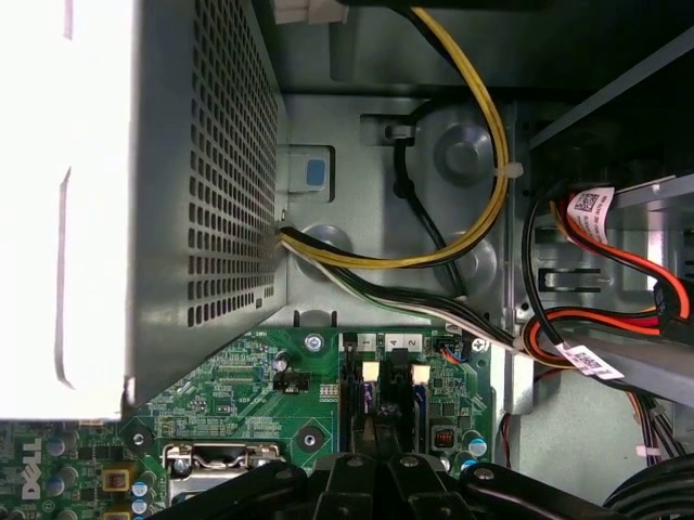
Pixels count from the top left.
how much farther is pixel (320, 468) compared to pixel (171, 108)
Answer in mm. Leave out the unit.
53
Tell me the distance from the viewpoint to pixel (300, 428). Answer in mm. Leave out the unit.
190
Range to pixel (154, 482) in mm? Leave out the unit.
187
